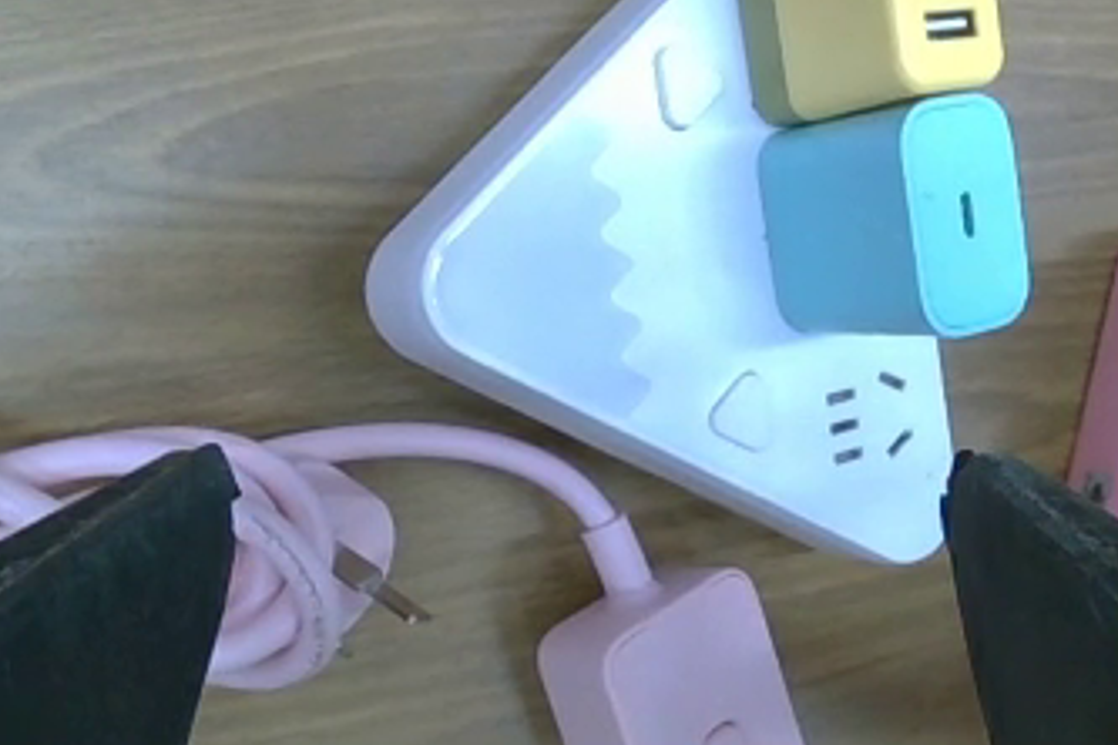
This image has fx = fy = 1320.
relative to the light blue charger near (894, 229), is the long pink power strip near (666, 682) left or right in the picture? left
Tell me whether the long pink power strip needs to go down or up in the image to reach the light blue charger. up
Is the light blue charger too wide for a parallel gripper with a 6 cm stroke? no
